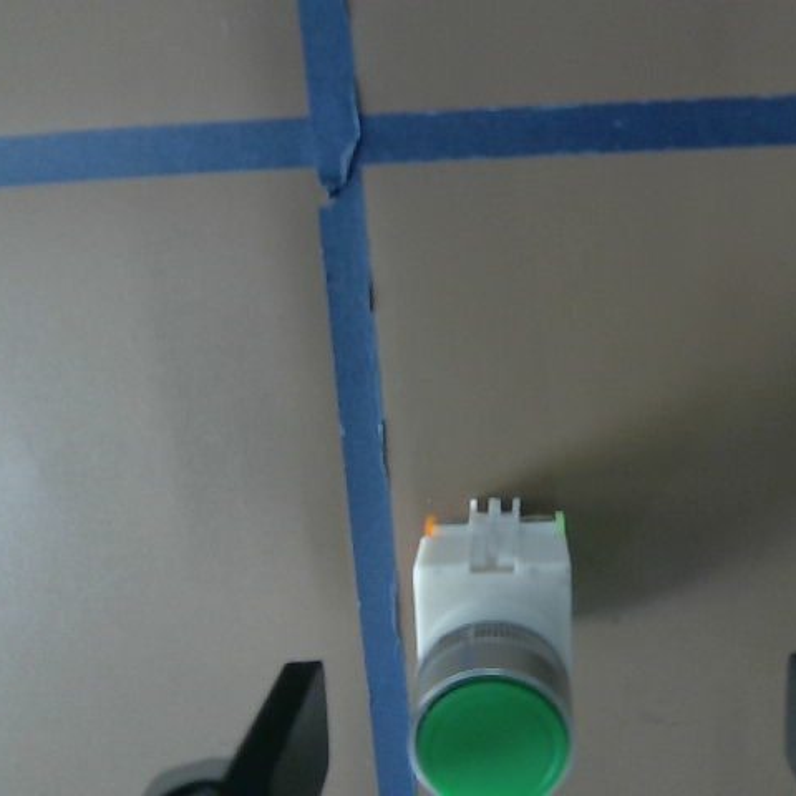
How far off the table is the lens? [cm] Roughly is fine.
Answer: 17 cm
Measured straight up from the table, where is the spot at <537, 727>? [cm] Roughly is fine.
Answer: 6 cm
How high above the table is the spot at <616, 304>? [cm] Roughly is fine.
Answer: 0 cm
